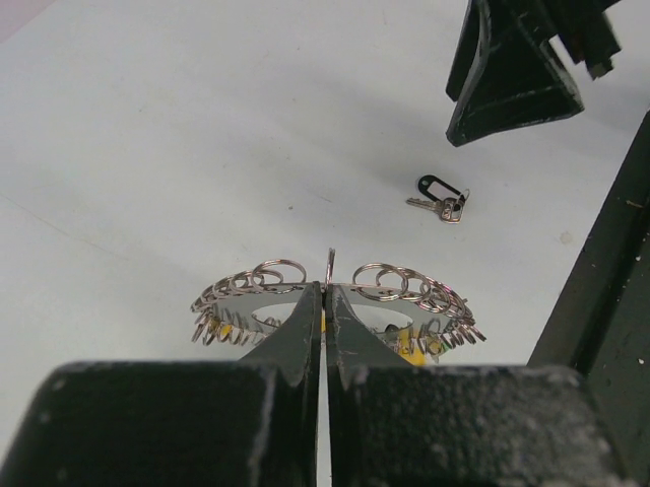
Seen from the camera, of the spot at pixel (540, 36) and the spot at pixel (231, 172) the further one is the spot at pixel (231, 172).
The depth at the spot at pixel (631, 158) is 40 cm.
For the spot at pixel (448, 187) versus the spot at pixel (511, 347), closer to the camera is the spot at pixel (511, 347).
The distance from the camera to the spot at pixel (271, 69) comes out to 47 cm.
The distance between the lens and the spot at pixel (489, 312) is 34 cm.
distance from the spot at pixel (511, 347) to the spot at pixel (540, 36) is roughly 24 cm
